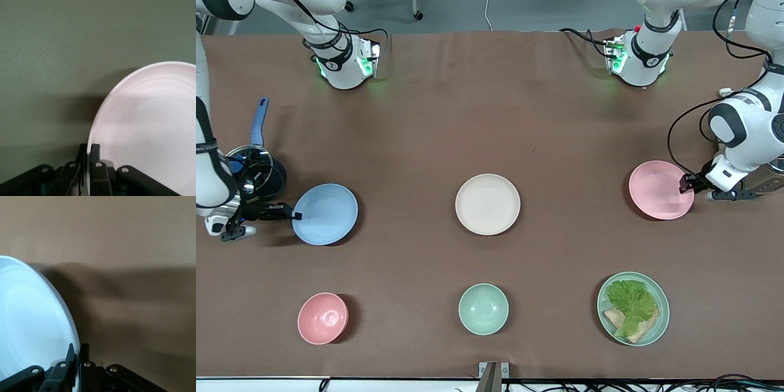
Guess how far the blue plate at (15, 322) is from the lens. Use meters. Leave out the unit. 0.215
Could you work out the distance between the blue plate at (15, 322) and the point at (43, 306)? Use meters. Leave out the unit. 0.064
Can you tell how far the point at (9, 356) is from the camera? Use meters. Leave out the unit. 0.227
